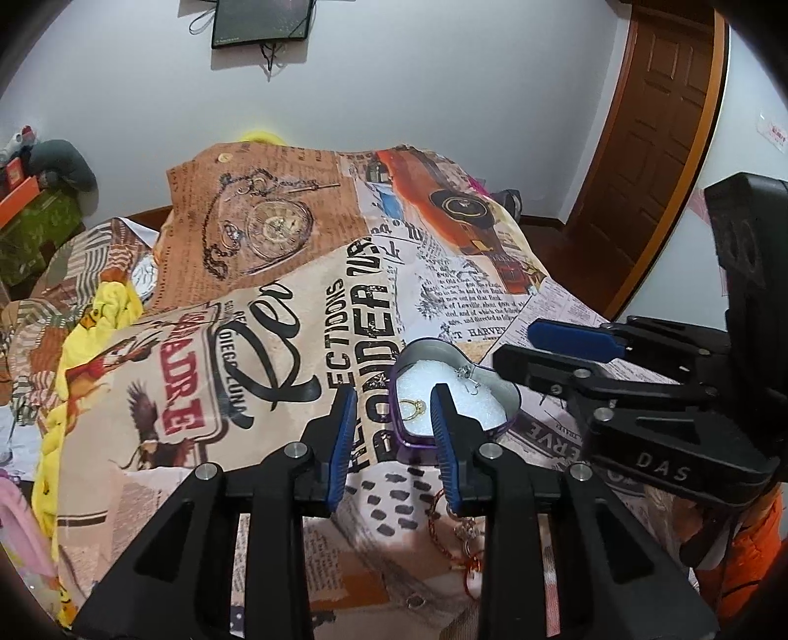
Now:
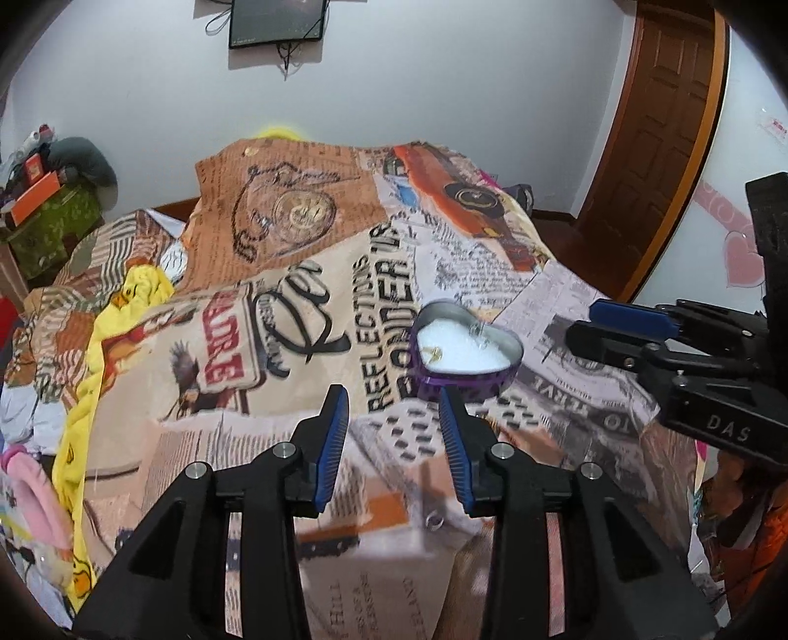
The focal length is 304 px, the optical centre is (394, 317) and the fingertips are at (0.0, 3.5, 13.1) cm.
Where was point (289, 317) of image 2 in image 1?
[253, 354]
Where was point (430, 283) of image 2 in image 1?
[413, 311]
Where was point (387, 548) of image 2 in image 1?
[366, 625]
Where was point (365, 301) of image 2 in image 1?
[338, 336]
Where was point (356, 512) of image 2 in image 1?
[330, 587]
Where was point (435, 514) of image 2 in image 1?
[416, 595]
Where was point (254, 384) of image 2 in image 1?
[215, 435]
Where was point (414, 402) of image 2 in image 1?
[393, 465]
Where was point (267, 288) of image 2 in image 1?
[232, 316]
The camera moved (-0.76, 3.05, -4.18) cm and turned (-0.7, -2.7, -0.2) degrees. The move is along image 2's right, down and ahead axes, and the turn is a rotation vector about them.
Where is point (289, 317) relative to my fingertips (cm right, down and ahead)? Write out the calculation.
Match in image 1: (253, 354)
Lens distortion: too large to triangulate
Depth ≈ 30.4 cm
Right of the camera ≈ -11.0 cm
Down from the camera ≈ 0.0 cm
From the fingertips = (right, down, depth) − fingertips = (-11.0, 0.0, 30.4) − (0.0, 3.5, 13.1) = (-11.0, -3.5, 17.3) cm
Between the fingers? no
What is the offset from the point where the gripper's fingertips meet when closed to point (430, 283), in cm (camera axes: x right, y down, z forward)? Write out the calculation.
Match in image 1: (413, 311)
Lens distortion: small
Corrected for the turn = (413, 311) rotated by (0.7, 2.7, 0.2) degrees = (427, 307)
Parallax in y = 307 − 283 = 24 px
Pixels from centre = 307 − 317 = -10 px
Depth = (focal length × move down − pixels from centre × move ahead) / parallax = (304 × 3.05 − (-10) × (-4.18)) / 24 = (927.2 − 41.8) / 24 = 885.4 / 24 = 36.9 cm
Right of the camera = (x − centre x) × depth / focal length = (430 − 394) × 36.9 / 304 = 4.4 cm
Down from the camera = (y − centre y) × depth / focal length = (283 − 317) × 36.9 / 304 = -4.1 cm
From the fingertips = (right, down, depth) − fingertips = (4.4, -4.1, 36.9) − (0.0, 3.5, 13.1) = (4.4, -7.6, 23.8) cm
Between the fingers? no
